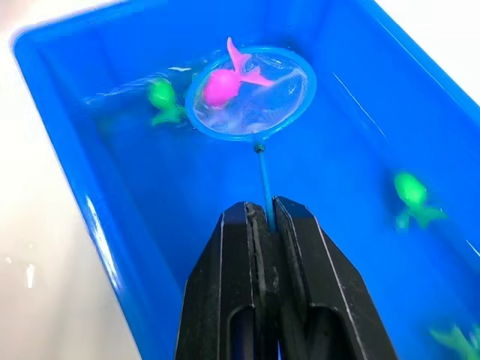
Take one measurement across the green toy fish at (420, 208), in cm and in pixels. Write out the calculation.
Actual size ≈ 2.9 cm
Opposite edges: (419, 181), (422, 227)
Size in pixels = √((422 - 419)² + (227 - 181)²) = 46 px
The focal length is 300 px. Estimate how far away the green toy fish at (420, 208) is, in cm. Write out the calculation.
Distance = focal length × actual size / size in pixels = 300 × 2.9 / 46 = 18.9 cm
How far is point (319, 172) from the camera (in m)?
0.19
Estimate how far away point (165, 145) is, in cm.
19.8
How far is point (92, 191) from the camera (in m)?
0.13
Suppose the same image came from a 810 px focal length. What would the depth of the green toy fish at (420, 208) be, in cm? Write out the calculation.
Distance = focal length × actual size / size in pixels = 810 × 2.9 / 46 = 51.1 cm
